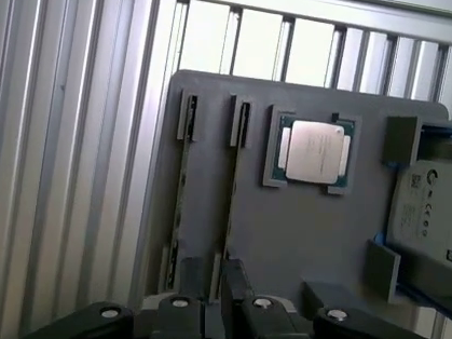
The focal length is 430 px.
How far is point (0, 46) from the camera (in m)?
0.308
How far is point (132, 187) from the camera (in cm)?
31.6
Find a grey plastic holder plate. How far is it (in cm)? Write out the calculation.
Position in the image: (296, 232)
Opposite edges: (156, 178), (389, 208)
Span in pixels = √((389 − 156)² + (208 − 178)²) = 235 px
True span ≈ 17.5 cm
Distance from the camera = focal length × true span ÷ span in pixels = 430 × 17.5 ÷ 235 = 32.0 cm
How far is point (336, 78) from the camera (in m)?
0.317
